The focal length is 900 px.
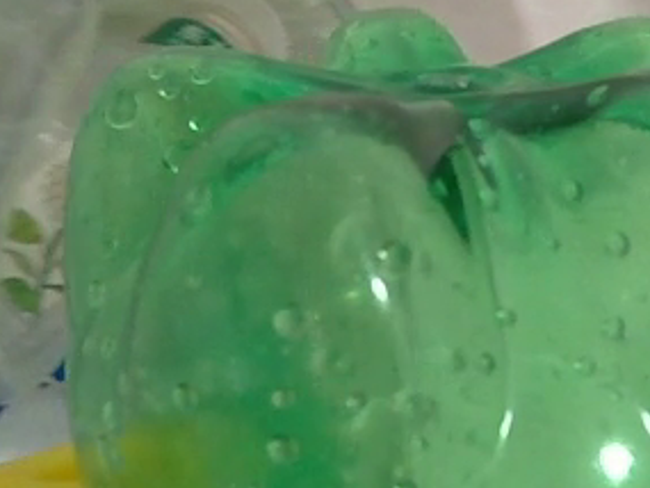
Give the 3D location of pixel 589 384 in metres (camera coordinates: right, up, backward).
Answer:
(0.019, -0.010, -0.061)

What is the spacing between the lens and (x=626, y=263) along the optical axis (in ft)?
0.211

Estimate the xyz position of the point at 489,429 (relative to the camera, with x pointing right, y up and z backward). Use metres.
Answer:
(0.011, -0.012, -0.058)

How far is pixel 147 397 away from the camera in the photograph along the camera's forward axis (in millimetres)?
67

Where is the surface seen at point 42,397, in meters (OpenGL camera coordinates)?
(-0.068, -0.037, -0.230)

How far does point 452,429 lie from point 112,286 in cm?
3.1

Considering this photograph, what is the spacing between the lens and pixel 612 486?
0.199 feet

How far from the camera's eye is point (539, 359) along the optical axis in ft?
0.199

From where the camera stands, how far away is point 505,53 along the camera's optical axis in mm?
726

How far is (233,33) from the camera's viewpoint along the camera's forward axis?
32.3cm

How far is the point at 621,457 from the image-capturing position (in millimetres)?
61

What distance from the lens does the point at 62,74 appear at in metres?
0.201

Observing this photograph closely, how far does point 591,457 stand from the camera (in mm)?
60
